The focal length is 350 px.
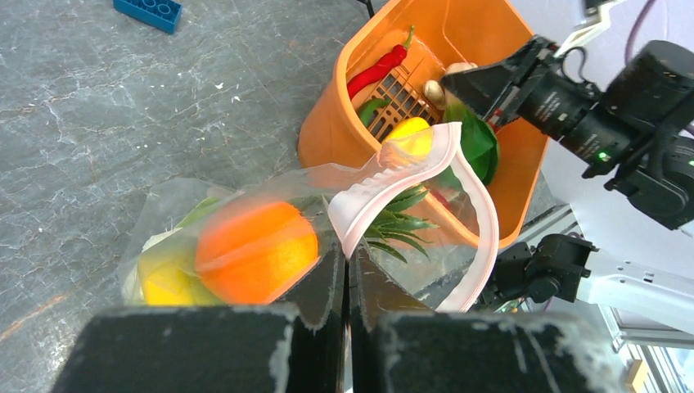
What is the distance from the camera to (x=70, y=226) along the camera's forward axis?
33.2cm

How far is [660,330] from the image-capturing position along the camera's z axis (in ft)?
2.297

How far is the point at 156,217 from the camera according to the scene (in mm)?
370

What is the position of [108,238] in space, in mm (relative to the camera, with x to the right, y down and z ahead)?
(-240, 40, 344)

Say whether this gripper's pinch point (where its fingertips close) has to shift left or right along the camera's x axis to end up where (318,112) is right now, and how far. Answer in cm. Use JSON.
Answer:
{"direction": "left", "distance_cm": 3.4}

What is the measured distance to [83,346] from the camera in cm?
3.2

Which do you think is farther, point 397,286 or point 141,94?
point 141,94

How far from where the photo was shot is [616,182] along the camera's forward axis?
13.57 inches

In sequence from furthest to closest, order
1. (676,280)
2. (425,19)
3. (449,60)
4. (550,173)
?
(550,173) → (449,60) → (425,19) → (676,280)

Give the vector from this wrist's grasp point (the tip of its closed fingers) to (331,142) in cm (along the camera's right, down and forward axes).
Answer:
(-2.1, -7.7, 22.4)

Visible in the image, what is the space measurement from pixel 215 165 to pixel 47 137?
0.513 ft

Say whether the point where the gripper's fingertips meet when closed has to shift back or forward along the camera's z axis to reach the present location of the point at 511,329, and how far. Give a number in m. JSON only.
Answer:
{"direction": "back", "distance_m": 0.117}

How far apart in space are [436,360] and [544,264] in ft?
1.711

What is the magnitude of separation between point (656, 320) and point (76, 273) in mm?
635

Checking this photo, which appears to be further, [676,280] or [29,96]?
[676,280]

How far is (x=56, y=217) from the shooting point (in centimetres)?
32.8

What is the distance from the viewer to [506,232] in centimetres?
39.3

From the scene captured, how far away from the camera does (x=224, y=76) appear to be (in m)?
0.447

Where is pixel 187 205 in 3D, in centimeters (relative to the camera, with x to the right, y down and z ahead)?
(-18.2, 0.9, 38.7)

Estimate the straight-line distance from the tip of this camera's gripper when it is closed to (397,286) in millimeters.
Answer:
60

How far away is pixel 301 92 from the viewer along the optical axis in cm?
49.9

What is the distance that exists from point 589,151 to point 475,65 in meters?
0.308

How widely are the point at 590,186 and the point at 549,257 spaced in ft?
1.131

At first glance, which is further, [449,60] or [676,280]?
[449,60]

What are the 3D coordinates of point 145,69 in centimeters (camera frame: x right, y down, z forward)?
(-23.8, -14.7, 40.2)

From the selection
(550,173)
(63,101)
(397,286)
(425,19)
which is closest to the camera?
(397,286)

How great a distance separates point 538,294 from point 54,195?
0.583m
